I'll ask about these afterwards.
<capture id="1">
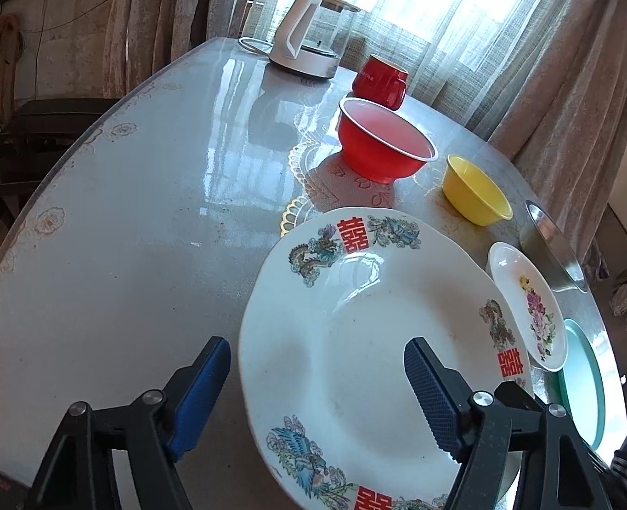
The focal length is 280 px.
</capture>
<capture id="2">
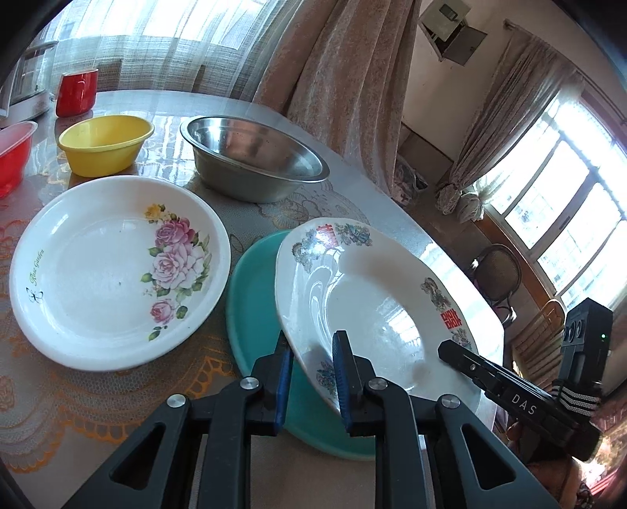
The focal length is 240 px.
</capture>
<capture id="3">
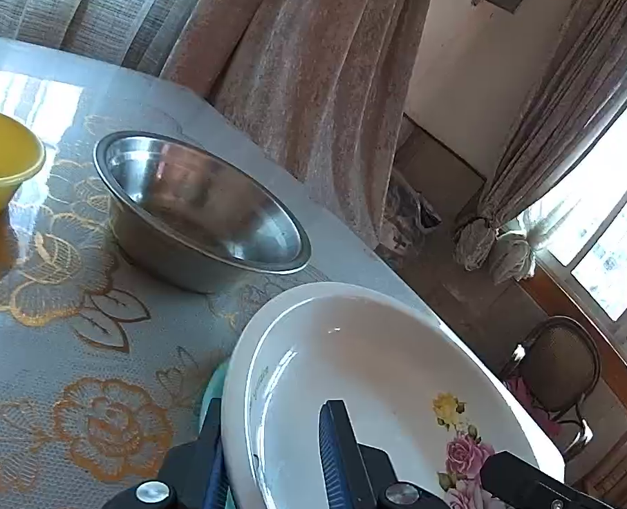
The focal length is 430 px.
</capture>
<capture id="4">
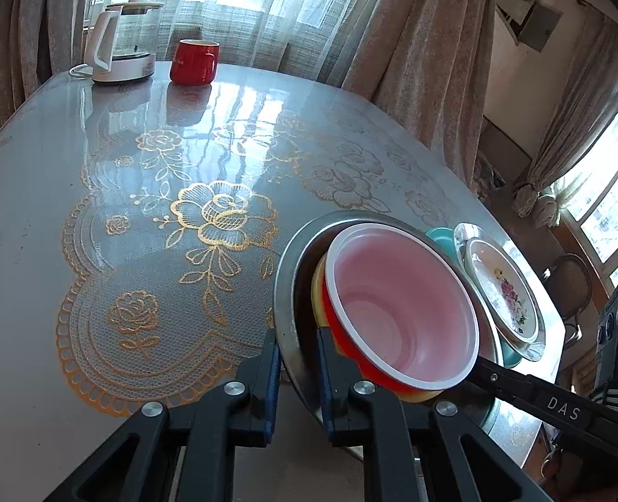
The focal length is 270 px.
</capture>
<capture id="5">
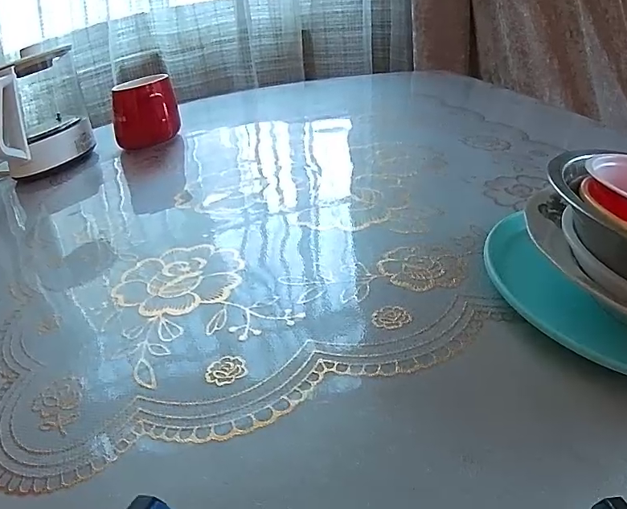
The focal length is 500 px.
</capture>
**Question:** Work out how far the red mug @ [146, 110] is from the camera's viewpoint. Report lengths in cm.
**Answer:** 59.5

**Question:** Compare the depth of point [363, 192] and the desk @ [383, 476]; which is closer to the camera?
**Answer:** desk @ [383, 476]

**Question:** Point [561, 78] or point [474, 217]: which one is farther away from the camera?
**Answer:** point [561, 78]

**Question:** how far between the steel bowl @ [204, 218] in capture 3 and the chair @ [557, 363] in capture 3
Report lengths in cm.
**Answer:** 208.8

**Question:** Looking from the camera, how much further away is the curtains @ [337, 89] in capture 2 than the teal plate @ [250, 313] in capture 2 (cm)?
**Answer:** 60.8

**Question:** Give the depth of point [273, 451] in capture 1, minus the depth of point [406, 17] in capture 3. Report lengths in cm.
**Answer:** -111.0

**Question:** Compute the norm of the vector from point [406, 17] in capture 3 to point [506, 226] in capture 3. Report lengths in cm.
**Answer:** 126.9

